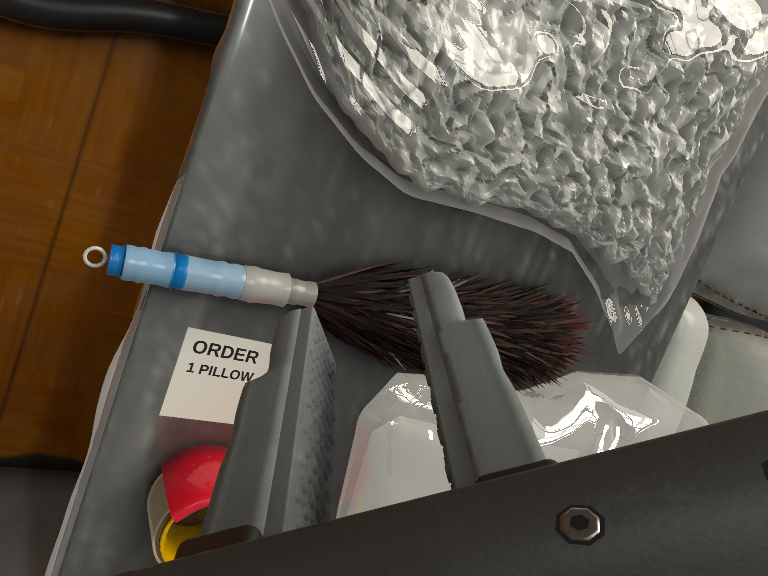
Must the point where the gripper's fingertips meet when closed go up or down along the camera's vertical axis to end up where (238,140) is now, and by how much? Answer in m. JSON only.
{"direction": "up", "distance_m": 0.118}

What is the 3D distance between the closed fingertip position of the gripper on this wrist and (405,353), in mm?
333

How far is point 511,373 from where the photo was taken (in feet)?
1.785

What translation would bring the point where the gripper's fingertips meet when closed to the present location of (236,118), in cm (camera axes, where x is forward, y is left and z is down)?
(25.5, 10.3, -13.2)

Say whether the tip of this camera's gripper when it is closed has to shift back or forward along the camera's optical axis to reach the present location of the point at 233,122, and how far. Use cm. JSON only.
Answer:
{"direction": "forward", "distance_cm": 25.4}

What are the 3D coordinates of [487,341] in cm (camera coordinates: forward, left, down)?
(11.0, -2.0, 1.1)

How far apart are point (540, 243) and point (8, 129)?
0.546 m

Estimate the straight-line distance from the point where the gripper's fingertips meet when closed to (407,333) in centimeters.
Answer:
32.9

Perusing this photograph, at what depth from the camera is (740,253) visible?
76.7 centimetres

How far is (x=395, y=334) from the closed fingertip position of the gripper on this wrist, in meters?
0.322

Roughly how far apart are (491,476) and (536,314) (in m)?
0.471

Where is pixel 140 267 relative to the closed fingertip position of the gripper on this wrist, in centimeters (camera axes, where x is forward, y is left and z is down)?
(23.0, 16.2, -2.3)

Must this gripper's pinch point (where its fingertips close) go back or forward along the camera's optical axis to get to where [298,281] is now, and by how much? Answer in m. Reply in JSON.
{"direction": "forward", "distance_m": 0.294}

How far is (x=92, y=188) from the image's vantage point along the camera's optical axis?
0.609m

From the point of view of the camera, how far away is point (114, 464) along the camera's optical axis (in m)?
0.441

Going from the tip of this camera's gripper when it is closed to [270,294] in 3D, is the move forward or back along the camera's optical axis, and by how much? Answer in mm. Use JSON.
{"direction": "forward", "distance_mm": 277}

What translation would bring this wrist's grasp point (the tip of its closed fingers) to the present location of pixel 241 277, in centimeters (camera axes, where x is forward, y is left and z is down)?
(26.5, 10.2, -1.7)

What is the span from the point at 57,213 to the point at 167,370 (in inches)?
11.13

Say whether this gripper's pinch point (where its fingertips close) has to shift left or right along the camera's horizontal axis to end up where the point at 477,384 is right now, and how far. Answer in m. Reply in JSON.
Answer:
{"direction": "right", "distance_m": 0.020}

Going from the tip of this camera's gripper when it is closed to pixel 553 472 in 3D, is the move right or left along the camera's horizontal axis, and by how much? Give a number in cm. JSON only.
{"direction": "right", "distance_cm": 2.2}
